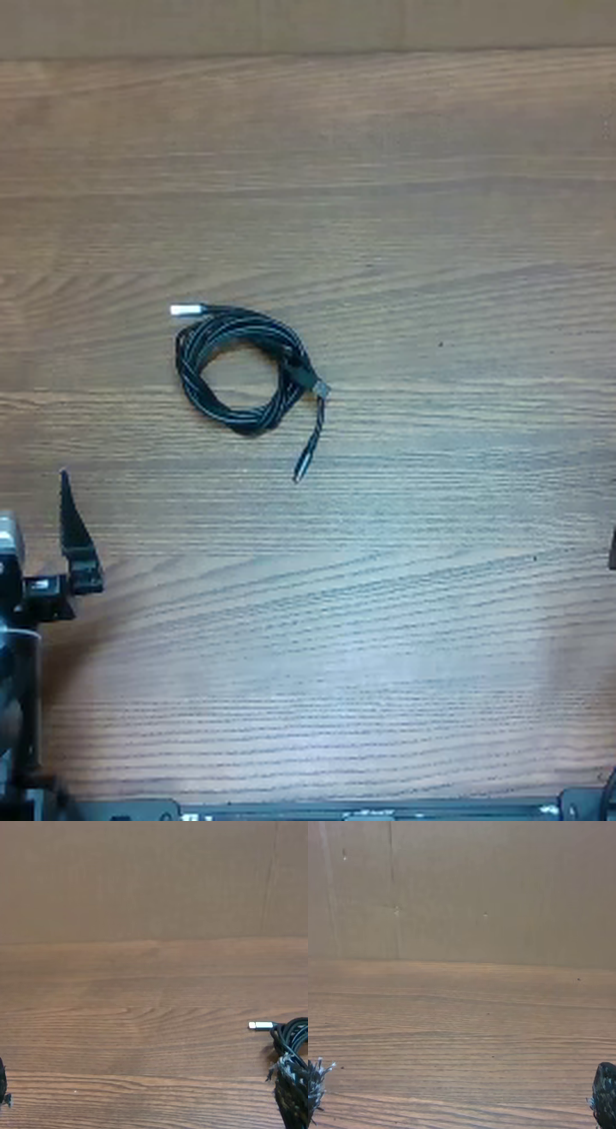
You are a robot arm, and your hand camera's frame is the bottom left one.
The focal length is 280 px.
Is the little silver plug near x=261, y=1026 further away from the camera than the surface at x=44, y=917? Nope.
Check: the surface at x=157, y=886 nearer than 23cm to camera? Nope.
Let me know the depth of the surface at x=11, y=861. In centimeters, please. Roughly 56.4cm.
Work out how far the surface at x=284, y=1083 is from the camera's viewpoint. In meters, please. Depth: 0.092m.
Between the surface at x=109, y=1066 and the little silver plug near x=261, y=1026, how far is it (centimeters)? Close to 19.1cm.
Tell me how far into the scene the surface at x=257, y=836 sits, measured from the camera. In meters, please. About 0.510m.
